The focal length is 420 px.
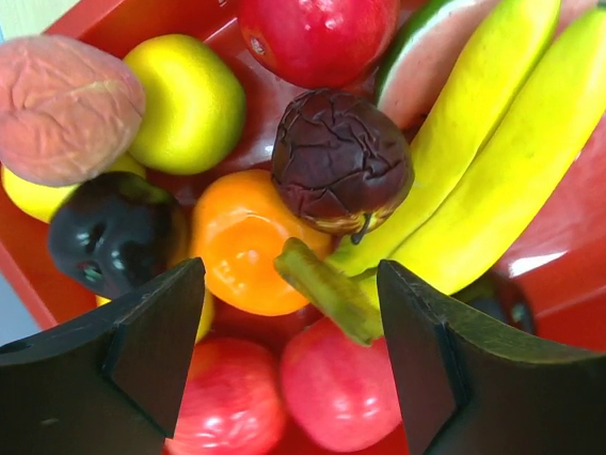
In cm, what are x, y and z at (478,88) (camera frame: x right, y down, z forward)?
(8.1, -6.4, 19.0)

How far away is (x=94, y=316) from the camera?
9.4 cm

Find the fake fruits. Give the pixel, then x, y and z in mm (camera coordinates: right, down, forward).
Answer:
(341, 159), at (15, -27, 165)

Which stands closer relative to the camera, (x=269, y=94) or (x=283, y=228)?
(x=283, y=228)

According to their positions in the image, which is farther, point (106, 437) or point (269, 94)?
point (269, 94)

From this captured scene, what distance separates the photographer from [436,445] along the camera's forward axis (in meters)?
0.09

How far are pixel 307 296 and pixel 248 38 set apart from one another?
0.401 ft

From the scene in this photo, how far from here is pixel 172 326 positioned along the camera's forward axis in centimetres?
11.7

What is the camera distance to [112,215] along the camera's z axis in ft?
0.62

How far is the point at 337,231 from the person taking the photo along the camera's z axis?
18.7 cm

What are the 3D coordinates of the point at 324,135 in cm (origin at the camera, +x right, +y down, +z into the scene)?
(0.9, -3.7, 16.7)

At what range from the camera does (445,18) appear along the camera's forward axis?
0.639ft

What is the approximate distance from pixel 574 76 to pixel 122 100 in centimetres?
18.8

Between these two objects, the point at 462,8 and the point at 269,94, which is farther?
the point at 269,94

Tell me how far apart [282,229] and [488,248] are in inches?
3.99

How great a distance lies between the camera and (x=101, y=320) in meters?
0.09

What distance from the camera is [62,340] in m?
0.08

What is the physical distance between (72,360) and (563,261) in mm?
268
